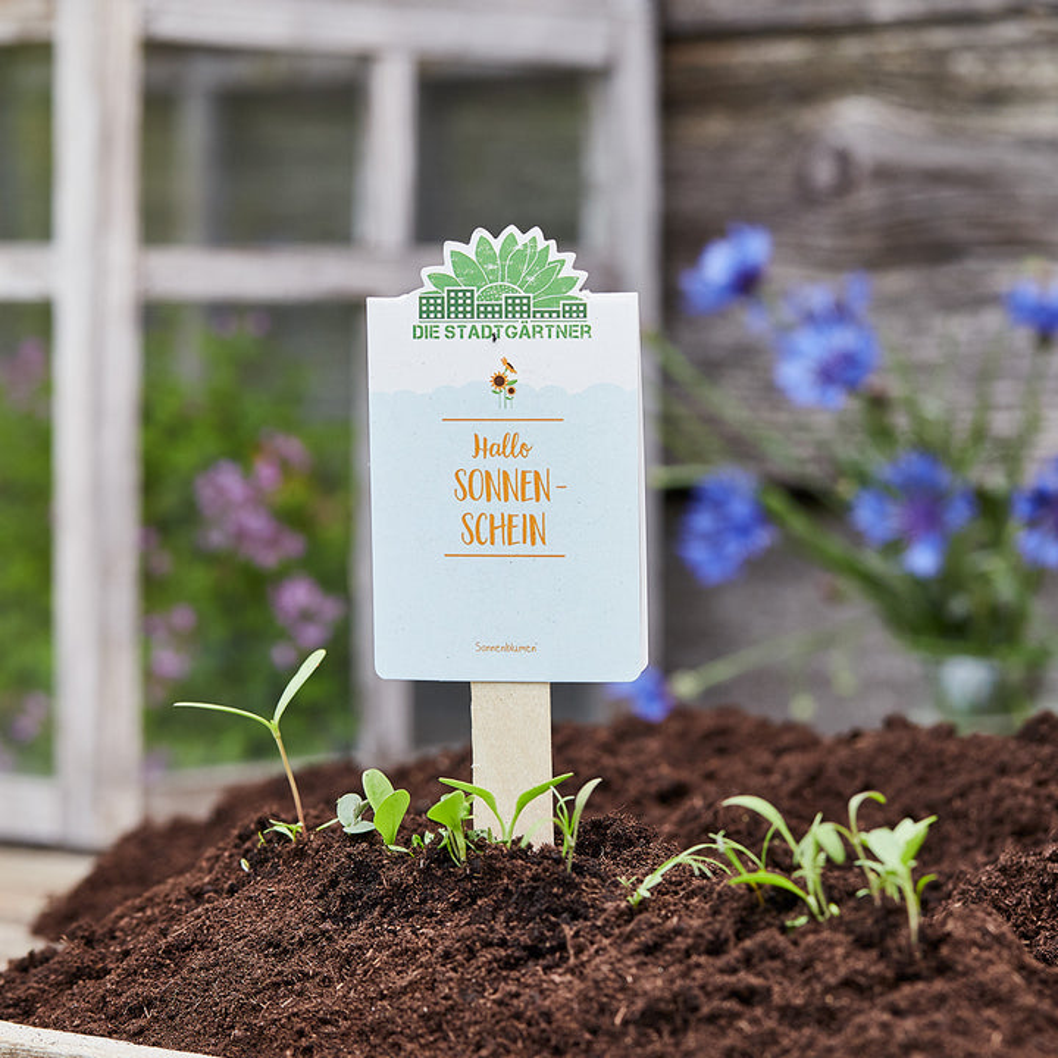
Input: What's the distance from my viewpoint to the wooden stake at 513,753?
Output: 55.0 centimetres
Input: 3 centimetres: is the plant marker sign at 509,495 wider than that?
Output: yes
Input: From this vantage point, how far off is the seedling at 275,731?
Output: 55.5 centimetres
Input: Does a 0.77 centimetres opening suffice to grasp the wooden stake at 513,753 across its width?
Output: no
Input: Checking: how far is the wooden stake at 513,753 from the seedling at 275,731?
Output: 5.9 centimetres
